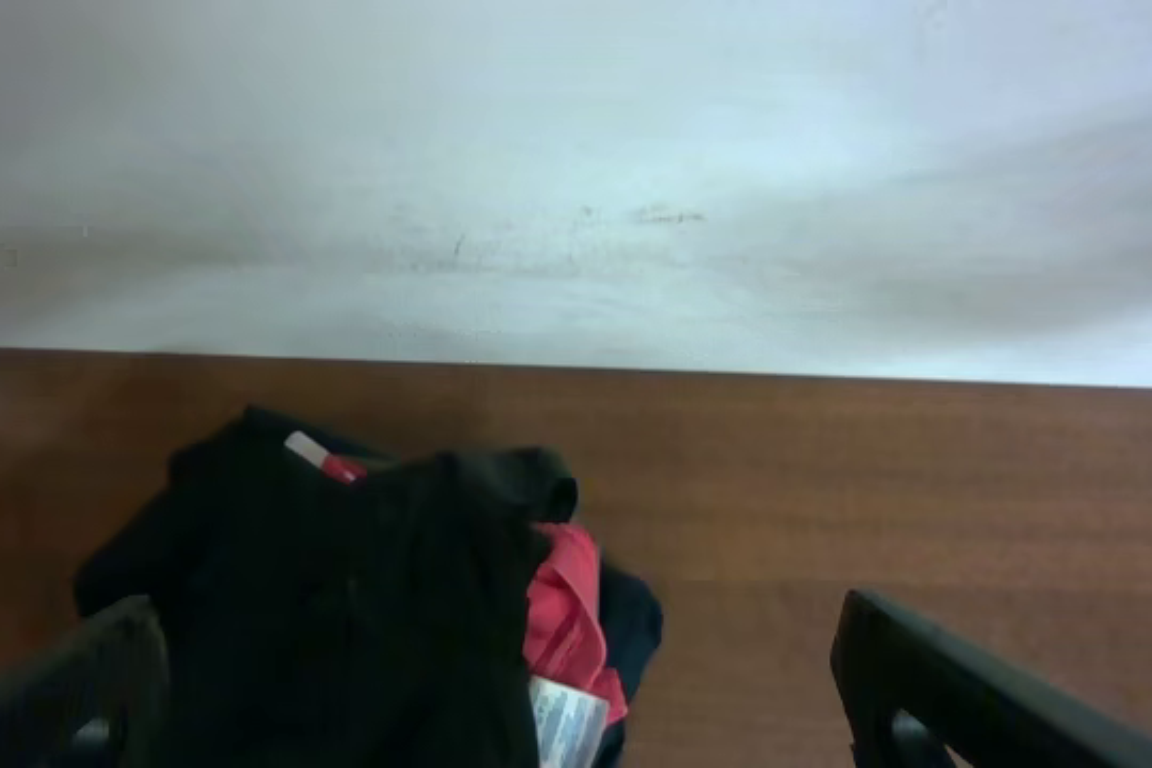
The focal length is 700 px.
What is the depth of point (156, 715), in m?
0.09
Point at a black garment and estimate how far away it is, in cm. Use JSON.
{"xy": [336, 589], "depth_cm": 30.2}
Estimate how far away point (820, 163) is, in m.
0.32
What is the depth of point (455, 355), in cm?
50.2
